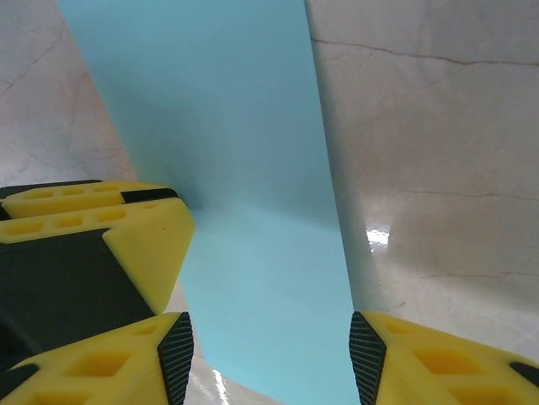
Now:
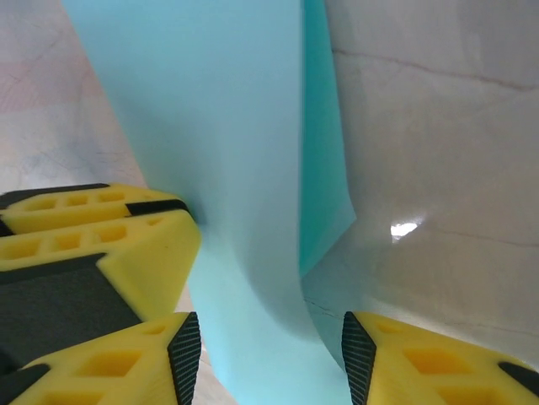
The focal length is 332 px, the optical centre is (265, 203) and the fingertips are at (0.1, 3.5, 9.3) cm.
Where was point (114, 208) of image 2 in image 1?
[111, 196]
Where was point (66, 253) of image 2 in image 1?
[71, 229]
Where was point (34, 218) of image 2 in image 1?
[33, 205]
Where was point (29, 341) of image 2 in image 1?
[33, 313]
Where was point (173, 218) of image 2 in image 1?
[168, 203]
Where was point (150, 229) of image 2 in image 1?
[148, 211]
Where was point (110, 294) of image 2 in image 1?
[114, 267]
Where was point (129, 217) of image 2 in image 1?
[125, 203]
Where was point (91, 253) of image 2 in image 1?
[95, 228]
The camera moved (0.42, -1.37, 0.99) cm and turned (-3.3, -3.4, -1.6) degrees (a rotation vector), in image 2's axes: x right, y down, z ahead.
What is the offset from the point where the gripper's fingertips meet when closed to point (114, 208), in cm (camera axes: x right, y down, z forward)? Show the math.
In image 1: (111, 196)
Lens distortion: small
Corrected for the turn = (111, 196) rotated by (3.3, 3.4, 1.6) degrees = (134, 173)
Parallax in y = 173 - 208 = -35 px
Pixels from centre = 173 - 203 = -30 px
Depth = (focal length × move down - pixels from centre × move ahead) / parallax = (332 × (-1.37) - (-30) × 0.99) / (-35) = (-454.84 - (-29.7)) / (-35) = -425.14 / (-35) = 12.1 cm
Right of the camera = (x - centre x) × depth / focal length = (114 - 265) × 12.1 / 332 = -5.5 cm
Down from the camera = (y - centre y) × depth / focal length = (208 - 203) × 12.1 / 332 = 0.2 cm
Offset = (right, down, depth) - fingertips = (-5.5, 0.2, 12.1) - (0.1, 3.5, 9.3) = (-5.6, -3.3, 2.8) cm
Would the fingertips close on that exact spot? no
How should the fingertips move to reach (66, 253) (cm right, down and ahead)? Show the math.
In image 1: (71, 229)
Lens distortion: small
Corrected for the turn = (71, 229) rotated by (3.3, 3.4, 1.6) degrees = (97, 204)
Parallax in y = 204 - 253 = -49 px
Pixels from centre = 204 - 203 = 1 px
Depth = (focal length × move down - pixels from centre × move ahead) / parallax = (332 × (-1.37) - 1 × 0.99) / (-49) = (-454.84 - 0.99) / (-49) = -455.83 / (-49) = 9.3 cm
Right of the camera = (x - centre x) × depth / focal length = (66 - 265) × 9.3 / 332 = -5.6 cm
Down from the camera = (y - centre y) × depth / focal length = (253 - 203) × 9.3 / 332 = 1.4 cm
Offset = (right, down, depth) - fingertips = (-5.6, 1.4, 9.3) - (0.1, 3.5, 9.3) = (-5.7, -2.1, 0.0) cm
Would the fingertips close on that exact spot? no
